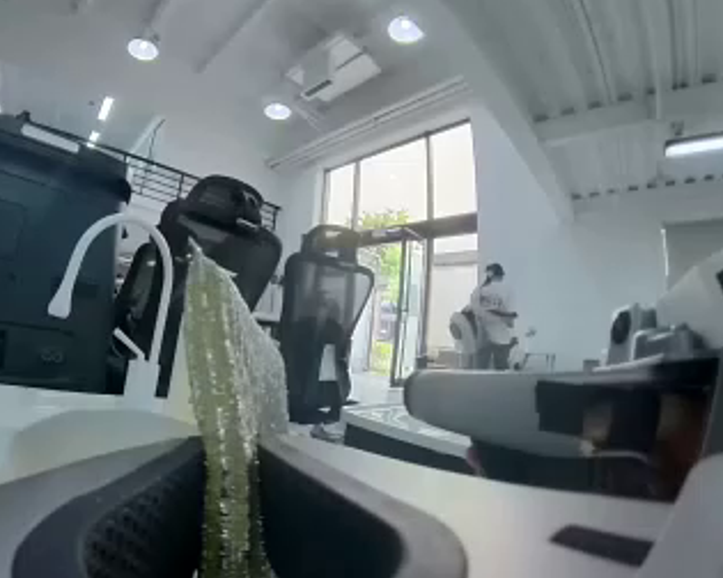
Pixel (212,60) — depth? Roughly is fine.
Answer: The depth is 16 feet.
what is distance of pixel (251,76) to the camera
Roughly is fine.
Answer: The camera is 18 feet from pixel (251,76).
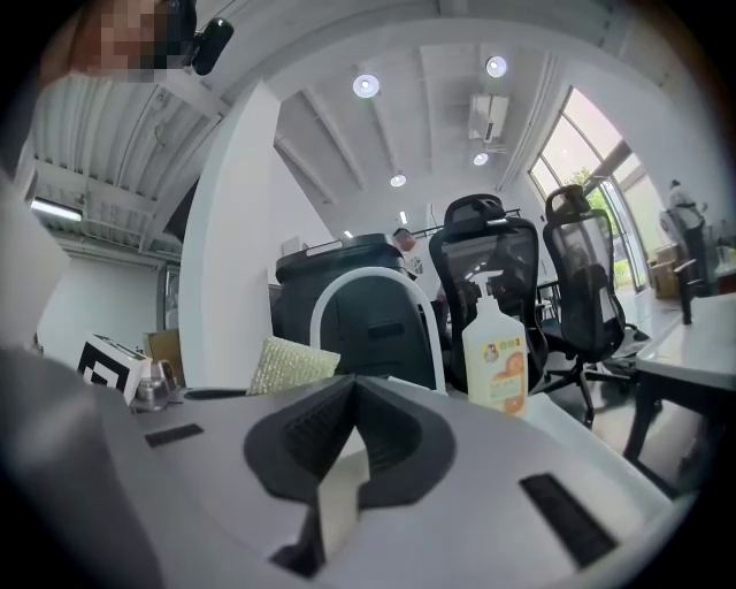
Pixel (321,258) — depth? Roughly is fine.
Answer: The depth is 2 feet.
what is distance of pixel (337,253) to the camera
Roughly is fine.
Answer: The camera is 2 feet from pixel (337,253).
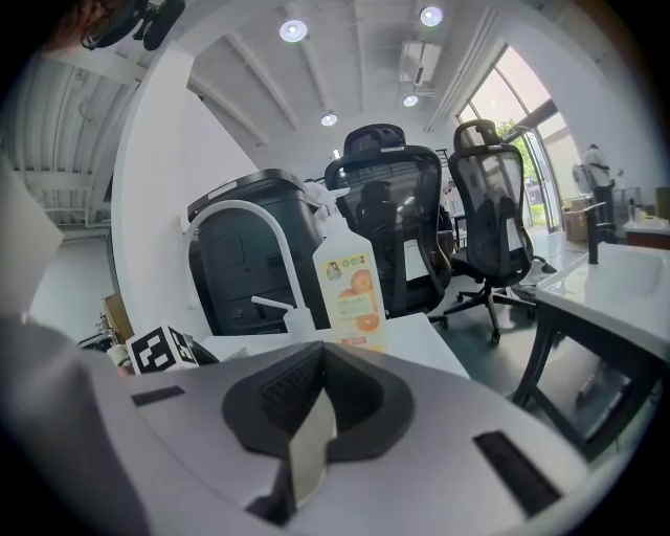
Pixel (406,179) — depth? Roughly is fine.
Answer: The depth is 2 feet.
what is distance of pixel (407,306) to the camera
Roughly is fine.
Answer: The camera is 2 feet from pixel (407,306).
